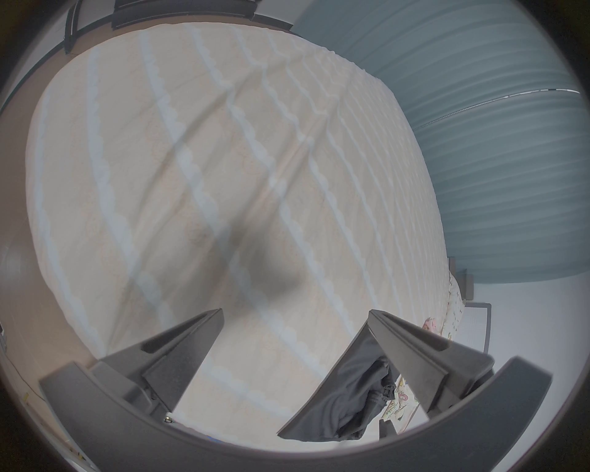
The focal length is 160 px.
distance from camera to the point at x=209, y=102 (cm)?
13.0 cm

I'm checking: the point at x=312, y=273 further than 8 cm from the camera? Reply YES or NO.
YES

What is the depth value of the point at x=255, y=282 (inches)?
5.7 in

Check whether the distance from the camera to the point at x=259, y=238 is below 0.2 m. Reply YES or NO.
YES

